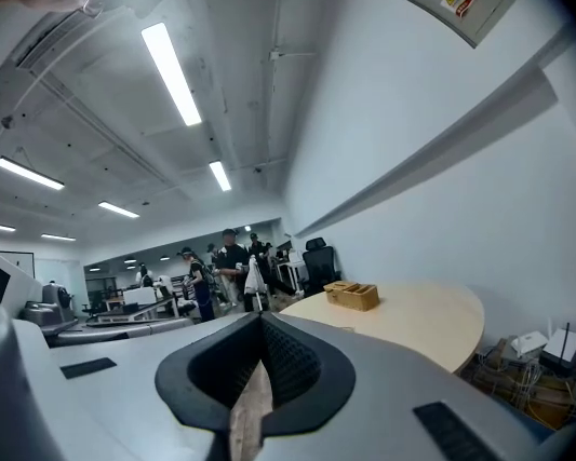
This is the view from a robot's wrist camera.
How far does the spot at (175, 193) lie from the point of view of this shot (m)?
3.751 m.
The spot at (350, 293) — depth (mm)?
771 mm.
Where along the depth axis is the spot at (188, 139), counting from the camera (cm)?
227.7 cm.
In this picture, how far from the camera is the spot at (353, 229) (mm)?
1989 mm.
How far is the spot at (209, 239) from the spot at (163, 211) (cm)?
160.7 cm.
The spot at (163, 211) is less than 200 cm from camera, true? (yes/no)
No.
